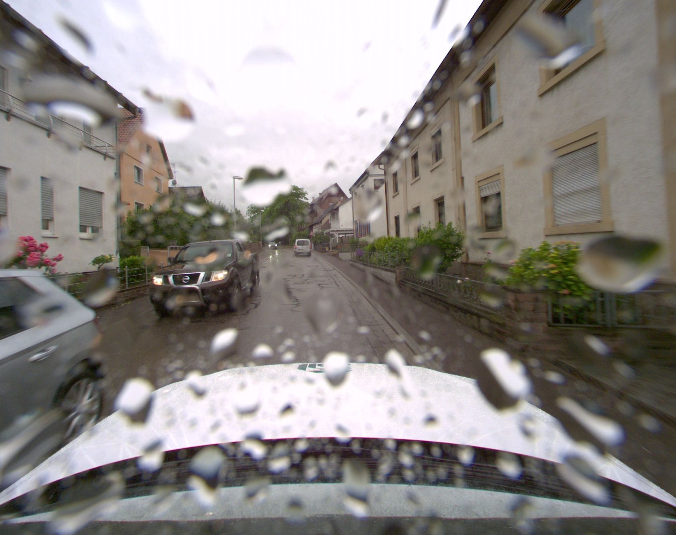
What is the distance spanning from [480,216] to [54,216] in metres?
11.4

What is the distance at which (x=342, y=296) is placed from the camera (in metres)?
9.18

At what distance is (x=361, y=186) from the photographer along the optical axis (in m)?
30.0

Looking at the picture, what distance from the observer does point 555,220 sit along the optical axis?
6177 mm

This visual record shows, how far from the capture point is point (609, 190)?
16.4ft

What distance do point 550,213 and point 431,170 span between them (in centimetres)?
649

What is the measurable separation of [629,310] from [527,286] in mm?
1645

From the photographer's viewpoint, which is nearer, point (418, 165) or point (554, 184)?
point (554, 184)

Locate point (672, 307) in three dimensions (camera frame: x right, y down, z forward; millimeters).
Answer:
(3766, 427, 3936)

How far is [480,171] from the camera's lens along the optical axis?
874 cm

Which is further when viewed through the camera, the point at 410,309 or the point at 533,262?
the point at 410,309

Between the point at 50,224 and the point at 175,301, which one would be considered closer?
the point at 175,301

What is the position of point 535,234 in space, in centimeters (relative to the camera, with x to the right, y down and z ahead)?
(396, -68, 674)

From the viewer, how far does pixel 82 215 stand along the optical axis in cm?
912

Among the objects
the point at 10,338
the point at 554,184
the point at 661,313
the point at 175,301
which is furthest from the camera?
the point at 175,301

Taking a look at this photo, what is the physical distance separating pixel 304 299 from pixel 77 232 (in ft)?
22.3

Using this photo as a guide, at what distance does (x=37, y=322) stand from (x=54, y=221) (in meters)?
8.04

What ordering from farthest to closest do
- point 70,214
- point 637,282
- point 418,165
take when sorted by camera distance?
1. point 418,165
2. point 70,214
3. point 637,282

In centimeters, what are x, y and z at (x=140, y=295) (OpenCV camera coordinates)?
(-398, 56, 640)

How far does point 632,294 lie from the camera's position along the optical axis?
15.6 ft

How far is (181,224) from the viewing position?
693 inches

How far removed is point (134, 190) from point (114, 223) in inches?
623

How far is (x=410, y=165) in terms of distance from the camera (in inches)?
599
